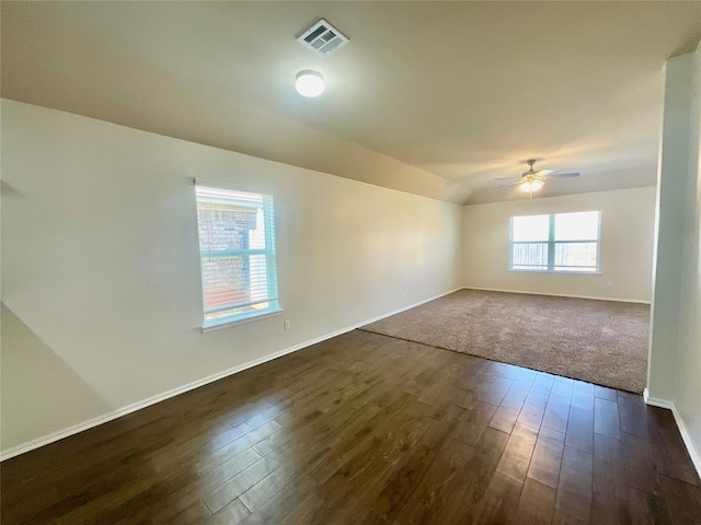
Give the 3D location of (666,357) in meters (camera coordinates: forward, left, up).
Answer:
(2.21, -2.47, -0.74)

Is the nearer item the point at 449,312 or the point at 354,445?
the point at 354,445

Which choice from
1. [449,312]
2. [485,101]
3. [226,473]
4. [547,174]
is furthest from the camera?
[449,312]

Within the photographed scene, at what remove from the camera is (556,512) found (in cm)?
142

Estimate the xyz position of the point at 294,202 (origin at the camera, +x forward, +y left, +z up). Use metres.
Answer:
(3.62, 0.72, 0.76)

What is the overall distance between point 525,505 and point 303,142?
3.49m

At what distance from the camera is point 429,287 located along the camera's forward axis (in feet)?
21.7

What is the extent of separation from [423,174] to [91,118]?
4443mm

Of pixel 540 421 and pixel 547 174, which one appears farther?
pixel 547 174

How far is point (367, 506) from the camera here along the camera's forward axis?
1478 mm

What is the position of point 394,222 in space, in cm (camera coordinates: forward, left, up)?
(537, -84, 76)

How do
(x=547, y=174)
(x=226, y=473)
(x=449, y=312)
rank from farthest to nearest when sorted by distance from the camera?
(x=449, y=312) > (x=547, y=174) > (x=226, y=473)

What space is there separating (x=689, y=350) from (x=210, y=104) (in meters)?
4.00

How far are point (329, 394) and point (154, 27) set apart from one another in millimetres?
2891

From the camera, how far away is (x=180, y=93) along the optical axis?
87.7 inches

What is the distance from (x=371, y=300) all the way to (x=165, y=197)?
3.34 m

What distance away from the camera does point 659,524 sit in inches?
53.0

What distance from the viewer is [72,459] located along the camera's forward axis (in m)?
1.90

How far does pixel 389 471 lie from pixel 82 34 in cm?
314

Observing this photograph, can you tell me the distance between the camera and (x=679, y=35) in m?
1.80

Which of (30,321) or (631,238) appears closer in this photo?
(30,321)

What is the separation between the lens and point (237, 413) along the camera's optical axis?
92.1 inches

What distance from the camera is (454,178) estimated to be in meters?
5.68
